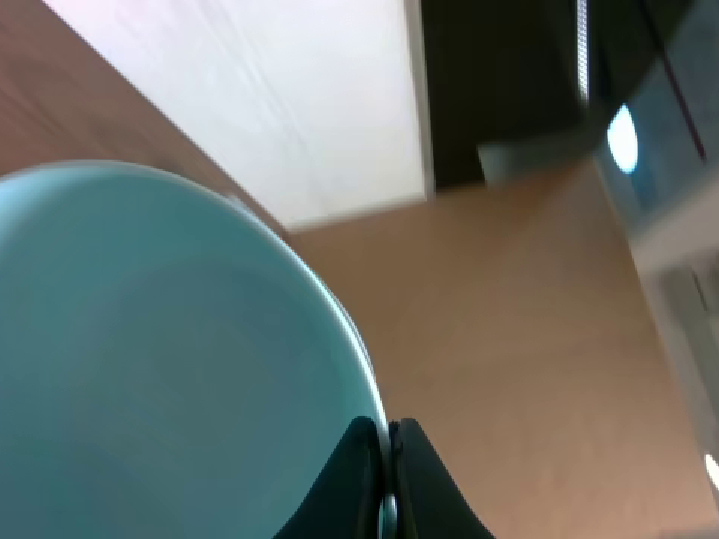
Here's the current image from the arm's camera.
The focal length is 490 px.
Is pixel (114, 274) farther from the camera than pixel (571, 461), or is it the other way around?
Options: pixel (114, 274) | pixel (571, 461)
Answer: pixel (571, 461)
How far back from the lens is pixel (522, 325)?
Options: 1089 millimetres | 1636 millimetres
Answer: 1089 millimetres
How far back from the lens is pixel (83, 385)?
Options: 200 millimetres | 91 millimetres | 61 millimetres | 135 millimetres
Answer: 135 millimetres
Need the closer of pixel (285, 220) and pixel (343, 174) to the camera.
Options: pixel (343, 174) | pixel (285, 220)
Answer: pixel (343, 174)
How far is pixel (571, 461) to pixel (522, 325)?
Options: 301 millimetres | 2019 millimetres | 568 millimetres | 1071 millimetres
Answer: 301 millimetres
From pixel (285, 220), how far is pixel (457, 101)?
Options: 490 millimetres | 1713 millimetres | 743 millimetres | 1128 millimetres
Answer: 490 millimetres
Using depth, how far is pixel (83, 385) from pixel (343, 174)?
Options: 1436 millimetres | 888 millimetres
Answer: 888 millimetres
